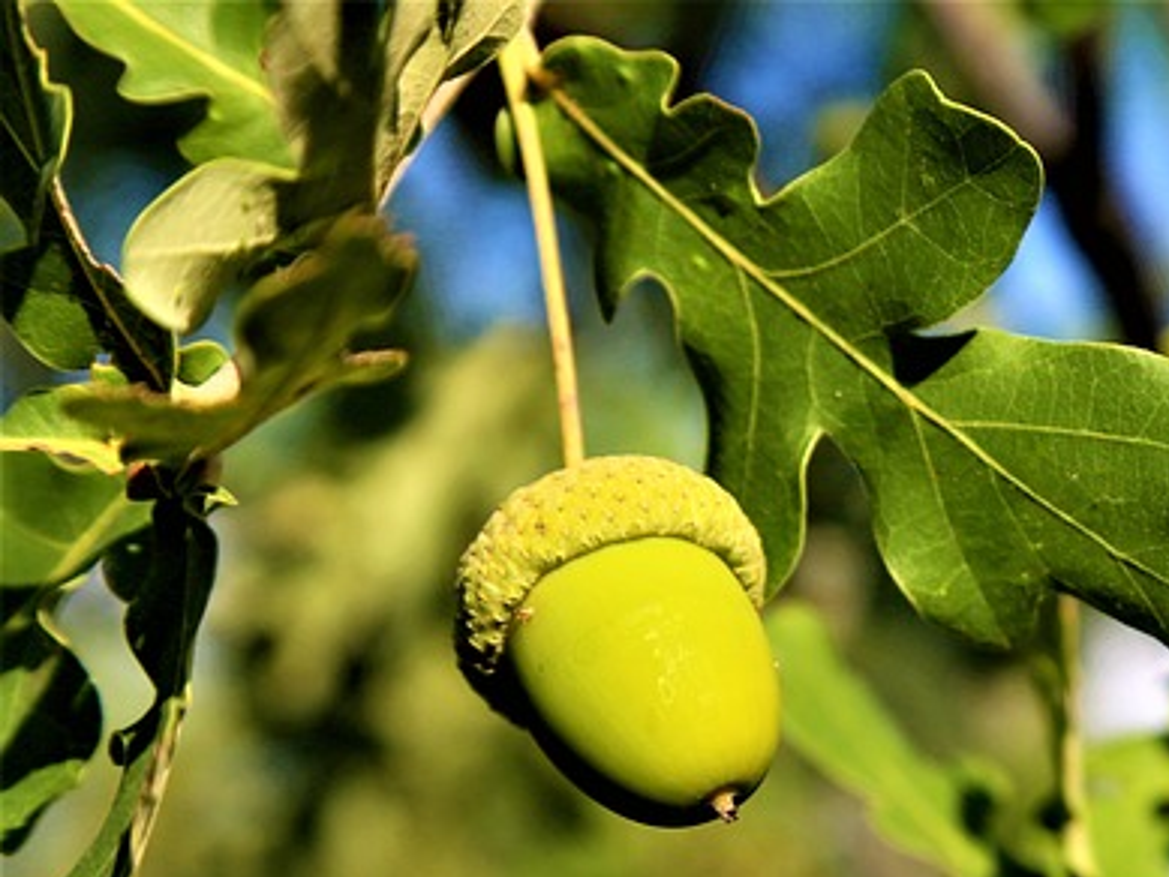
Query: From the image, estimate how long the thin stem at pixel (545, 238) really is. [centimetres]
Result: Roughly 3.1 cm at its longest.
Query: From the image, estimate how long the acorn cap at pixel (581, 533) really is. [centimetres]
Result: Roughly 2.0 cm at its longest.
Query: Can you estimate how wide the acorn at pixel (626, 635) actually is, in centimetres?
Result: I'd estimate 2.1 cm.
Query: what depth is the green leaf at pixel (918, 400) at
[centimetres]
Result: Roughly 22.4 cm from the viewpoint.
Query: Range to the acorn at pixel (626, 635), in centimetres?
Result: Roughly 21.0 cm from the viewpoint.
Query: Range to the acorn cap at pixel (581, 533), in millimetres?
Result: 215 mm, roughly.
